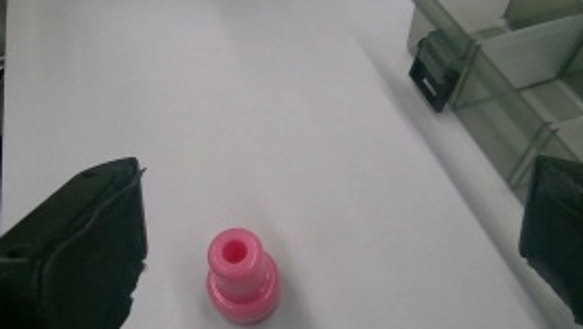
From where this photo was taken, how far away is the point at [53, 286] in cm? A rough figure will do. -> About 6 centimetres
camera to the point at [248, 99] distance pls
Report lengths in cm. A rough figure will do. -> About 23 centimetres
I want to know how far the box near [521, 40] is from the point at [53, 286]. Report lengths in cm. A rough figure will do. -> About 20 centimetres
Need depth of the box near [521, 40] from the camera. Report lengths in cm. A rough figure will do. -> About 19 centimetres
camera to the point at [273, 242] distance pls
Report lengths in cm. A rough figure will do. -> About 18 centimetres
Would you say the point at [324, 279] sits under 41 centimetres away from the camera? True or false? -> True
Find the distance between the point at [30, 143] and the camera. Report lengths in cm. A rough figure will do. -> About 21 centimetres
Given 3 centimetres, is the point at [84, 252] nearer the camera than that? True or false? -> False
